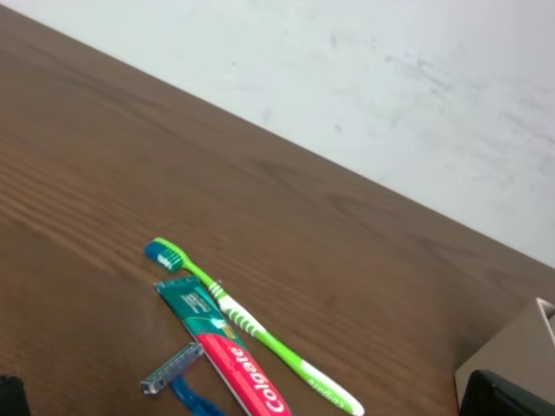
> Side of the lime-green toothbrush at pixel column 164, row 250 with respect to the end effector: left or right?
In the photo, the lime-green toothbrush at pixel column 164, row 250 is found to the left of the gripper.
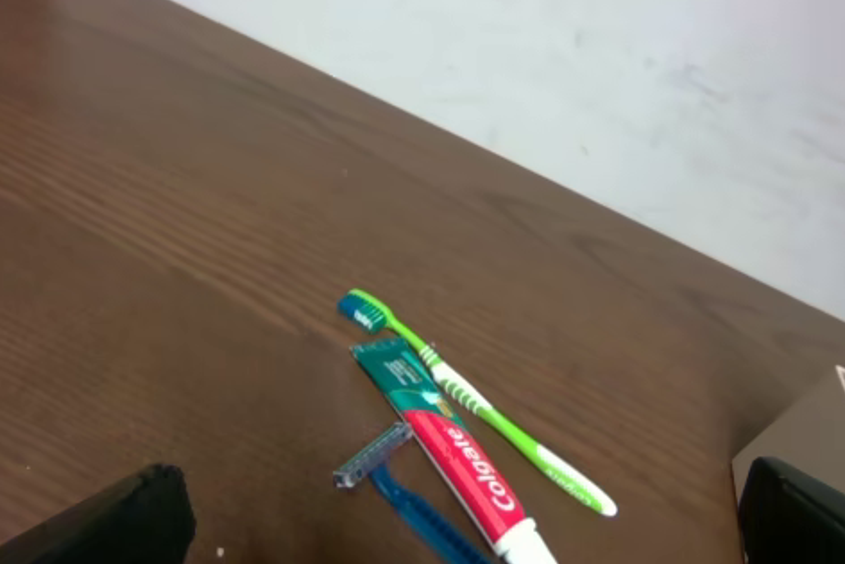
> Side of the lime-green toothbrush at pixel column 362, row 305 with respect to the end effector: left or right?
In the photo, the lime-green toothbrush at pixel column 362, row 305 is found to the left of the gripper.
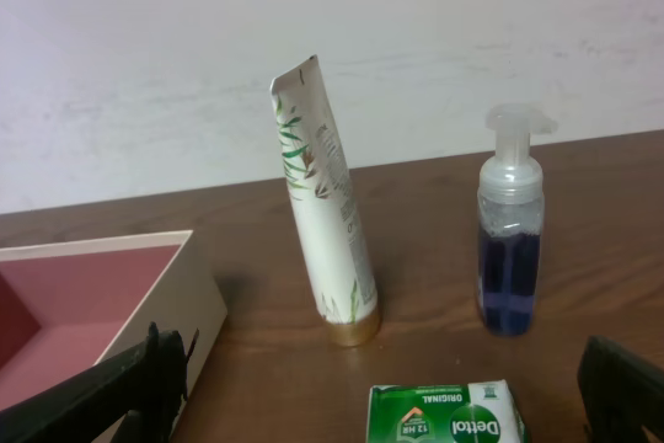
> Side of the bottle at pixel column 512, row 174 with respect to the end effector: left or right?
In the photo, the bottle at pixel column 512, row 174 is found to the right of the gripper.
